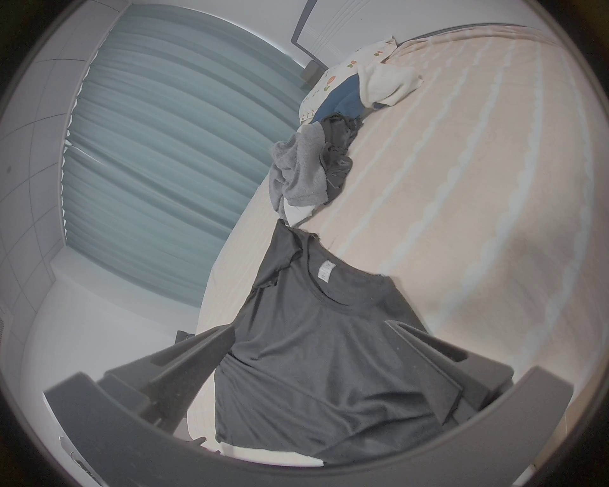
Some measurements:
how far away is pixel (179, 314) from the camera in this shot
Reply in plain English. Its depth is about 2021mm.
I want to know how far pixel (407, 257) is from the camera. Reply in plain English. Its depth is about 158mm.
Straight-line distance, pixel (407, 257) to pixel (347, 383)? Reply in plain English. Best guess: 152mm.
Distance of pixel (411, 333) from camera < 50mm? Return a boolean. false
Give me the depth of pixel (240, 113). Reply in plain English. It's 1102mm away.
